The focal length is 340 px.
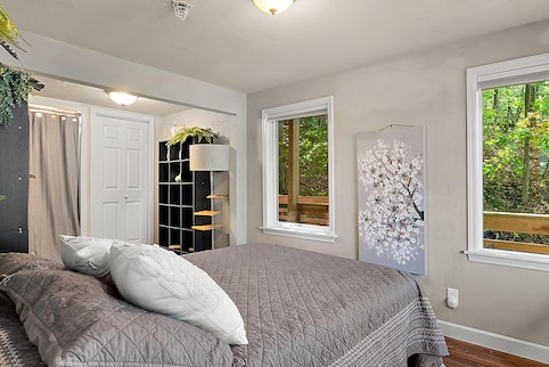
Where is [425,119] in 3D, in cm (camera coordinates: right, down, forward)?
(131, -56, 290)

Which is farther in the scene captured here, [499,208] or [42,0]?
[499,208]

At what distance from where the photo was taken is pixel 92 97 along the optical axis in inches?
181

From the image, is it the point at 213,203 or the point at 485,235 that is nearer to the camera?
the point at 485,235

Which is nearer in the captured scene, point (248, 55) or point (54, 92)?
point (248, 55)

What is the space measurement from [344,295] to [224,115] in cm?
337

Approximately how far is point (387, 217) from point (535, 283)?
118cm

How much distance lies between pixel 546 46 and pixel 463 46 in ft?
1.82

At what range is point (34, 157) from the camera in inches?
178

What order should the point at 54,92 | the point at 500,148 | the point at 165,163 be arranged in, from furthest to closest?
the point at 165,163 > the point at 54,92 > the point at 500,148

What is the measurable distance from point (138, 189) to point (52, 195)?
122cm

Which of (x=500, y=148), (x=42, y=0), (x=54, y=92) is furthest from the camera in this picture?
(x=54, y=92)

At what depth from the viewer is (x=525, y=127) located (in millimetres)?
2577

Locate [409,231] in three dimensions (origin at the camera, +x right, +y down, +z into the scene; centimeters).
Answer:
(120, 43, 296)

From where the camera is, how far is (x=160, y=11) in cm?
231

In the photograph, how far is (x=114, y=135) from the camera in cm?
533

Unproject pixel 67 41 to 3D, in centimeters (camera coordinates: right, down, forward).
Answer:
(-164, -113, 281)

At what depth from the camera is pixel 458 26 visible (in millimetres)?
2430

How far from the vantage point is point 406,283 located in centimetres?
209

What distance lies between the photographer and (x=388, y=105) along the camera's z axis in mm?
3134

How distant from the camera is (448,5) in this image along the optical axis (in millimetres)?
2128

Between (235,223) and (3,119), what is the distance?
2.50m

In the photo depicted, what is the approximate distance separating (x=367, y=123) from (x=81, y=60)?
2.58 meters
